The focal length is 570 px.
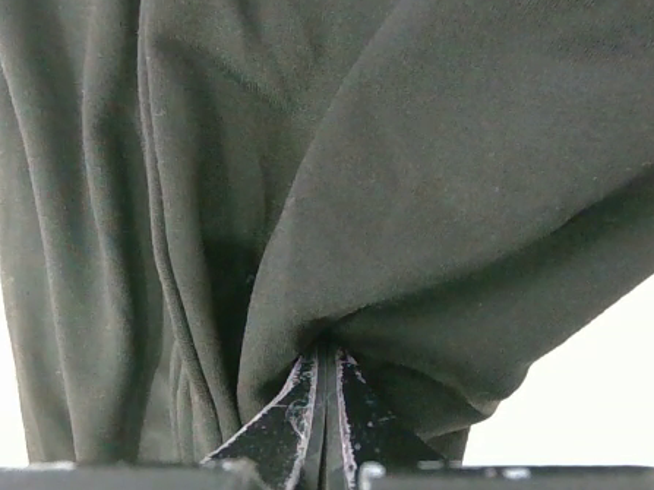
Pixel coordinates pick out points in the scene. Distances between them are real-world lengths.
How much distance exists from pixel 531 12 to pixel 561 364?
72 mm

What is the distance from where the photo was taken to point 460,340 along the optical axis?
0.129 meters

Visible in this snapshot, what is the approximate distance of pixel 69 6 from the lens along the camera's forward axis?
0.506 ft

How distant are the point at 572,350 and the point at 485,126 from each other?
0.168 feet

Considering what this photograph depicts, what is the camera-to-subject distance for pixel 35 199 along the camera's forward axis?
0.174 meters

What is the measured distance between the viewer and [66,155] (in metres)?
0.167

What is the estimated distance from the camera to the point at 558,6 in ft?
0.334

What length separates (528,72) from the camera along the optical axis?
0.352 ft

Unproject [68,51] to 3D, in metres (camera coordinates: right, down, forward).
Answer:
(-0.070, -0.052, 0.159)

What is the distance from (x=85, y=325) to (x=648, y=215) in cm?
15.9

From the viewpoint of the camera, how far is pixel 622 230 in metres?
0.110

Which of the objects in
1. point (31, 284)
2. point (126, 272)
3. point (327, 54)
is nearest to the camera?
point (327, 54)

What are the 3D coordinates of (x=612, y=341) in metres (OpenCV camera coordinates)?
(0.059, 0.020, 0.115)

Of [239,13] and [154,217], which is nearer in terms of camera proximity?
[239,13]

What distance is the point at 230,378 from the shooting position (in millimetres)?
162

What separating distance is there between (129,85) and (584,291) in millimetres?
120

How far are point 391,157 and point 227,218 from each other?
0.049m

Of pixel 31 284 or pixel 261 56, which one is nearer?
pixel 261 56

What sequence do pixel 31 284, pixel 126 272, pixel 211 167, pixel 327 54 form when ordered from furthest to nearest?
pixel 31 284
pixel 126 272
pixel 211 167
pixel 327 54

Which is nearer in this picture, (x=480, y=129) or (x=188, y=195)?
(x=480, y=129)

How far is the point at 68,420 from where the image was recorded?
0.698 feet

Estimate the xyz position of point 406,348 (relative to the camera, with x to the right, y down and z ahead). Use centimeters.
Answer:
(1.9, 2.5, 13.5)

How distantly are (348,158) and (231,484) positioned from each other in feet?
0.321
